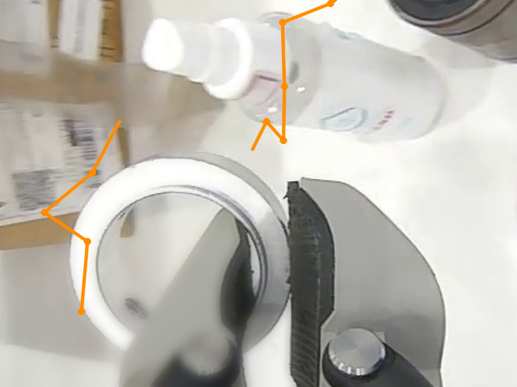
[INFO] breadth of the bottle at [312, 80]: 0.037 m.
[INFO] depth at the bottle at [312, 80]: 0.189 m.
